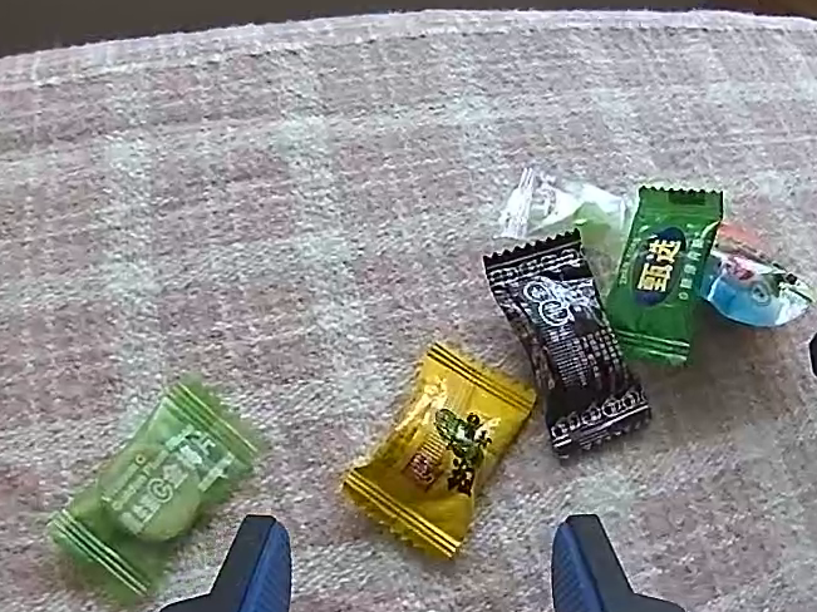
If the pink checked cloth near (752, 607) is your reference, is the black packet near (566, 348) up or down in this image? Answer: Up
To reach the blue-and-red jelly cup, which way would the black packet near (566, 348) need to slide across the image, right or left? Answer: Right
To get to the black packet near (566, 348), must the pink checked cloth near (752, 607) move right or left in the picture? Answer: Left
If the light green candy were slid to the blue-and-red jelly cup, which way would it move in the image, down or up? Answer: Up
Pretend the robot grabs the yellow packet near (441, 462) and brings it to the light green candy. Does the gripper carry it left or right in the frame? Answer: Left
